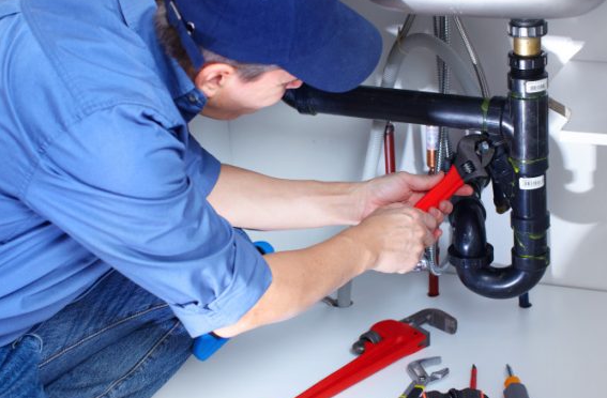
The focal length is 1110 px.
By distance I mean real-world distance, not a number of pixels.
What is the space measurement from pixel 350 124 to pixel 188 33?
0.87 metres

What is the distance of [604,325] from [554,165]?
0.89ft

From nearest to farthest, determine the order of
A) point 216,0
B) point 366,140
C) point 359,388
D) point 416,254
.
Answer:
point 216,0 < point 416,254 < point 359,388 < point 366,140

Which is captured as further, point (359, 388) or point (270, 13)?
point (359, 388)

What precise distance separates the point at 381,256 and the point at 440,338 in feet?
1.47

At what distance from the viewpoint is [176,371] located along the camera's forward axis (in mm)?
1685

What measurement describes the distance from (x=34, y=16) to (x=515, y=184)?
0.69 meters

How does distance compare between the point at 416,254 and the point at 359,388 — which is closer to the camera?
the point at 416,254

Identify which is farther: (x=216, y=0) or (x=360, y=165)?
(x=360, y=165)

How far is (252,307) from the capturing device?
1182mm

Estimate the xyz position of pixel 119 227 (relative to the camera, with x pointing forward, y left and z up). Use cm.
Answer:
(108, 18, -3)

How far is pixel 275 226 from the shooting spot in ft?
5.26

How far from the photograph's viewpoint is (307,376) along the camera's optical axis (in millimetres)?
1688

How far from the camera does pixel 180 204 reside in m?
1.10

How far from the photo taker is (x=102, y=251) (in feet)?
3.66

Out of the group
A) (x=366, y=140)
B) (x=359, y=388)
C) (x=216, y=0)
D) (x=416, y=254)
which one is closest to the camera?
(x=216, y=0)

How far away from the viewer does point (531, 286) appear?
5.15 ft

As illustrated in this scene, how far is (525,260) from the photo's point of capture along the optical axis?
1537 mm

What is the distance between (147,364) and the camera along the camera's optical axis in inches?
62.4

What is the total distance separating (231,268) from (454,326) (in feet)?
2.31

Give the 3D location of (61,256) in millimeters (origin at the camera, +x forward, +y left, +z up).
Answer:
(1261, 278, -66)

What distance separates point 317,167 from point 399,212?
25.1 inches

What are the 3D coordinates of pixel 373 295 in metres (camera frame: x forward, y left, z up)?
(1.93, -0.12, -0.17)
